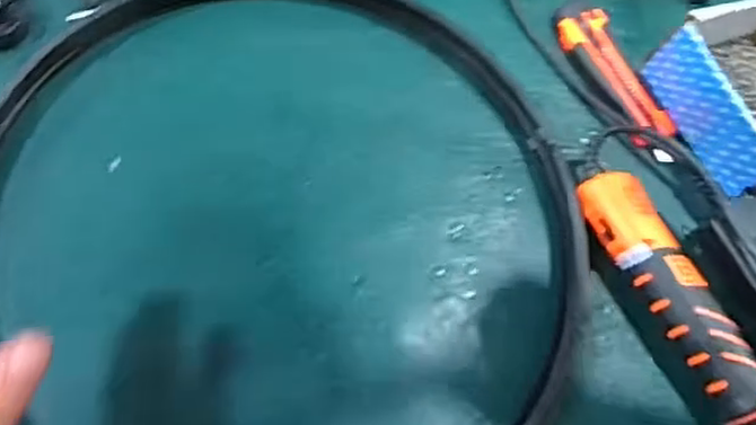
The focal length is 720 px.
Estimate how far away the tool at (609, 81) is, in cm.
60.4
